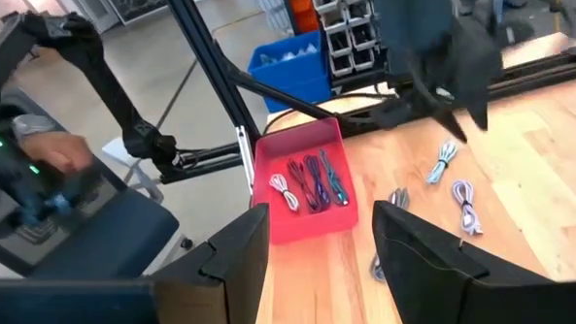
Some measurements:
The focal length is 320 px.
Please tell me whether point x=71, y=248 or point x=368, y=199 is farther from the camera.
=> Looking at point x=71, y=248 and point x=368, y=199, the one further back is point x=71, y=248.
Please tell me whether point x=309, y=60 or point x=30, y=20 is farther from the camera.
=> Looking at point x=309, y=60 and point x=30, y=20, the one further back is point x=309, y=60.
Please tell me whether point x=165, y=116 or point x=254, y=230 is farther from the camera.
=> Looking at point x=165, y=116 and point x=254, y=230, the one further back is point x=165, y=116.
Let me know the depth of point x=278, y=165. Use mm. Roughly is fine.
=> Point x=278, y=165 lies at roughly 711 mm from the camera.
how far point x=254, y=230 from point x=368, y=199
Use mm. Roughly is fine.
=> The estimated distance from point x=368, y=199 to point x=254, y=230 is 515 mm.
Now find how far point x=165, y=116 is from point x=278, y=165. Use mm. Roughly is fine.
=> The estimated distance from point x=165, y=116 to point x=278, y=165 is 2741 mm.
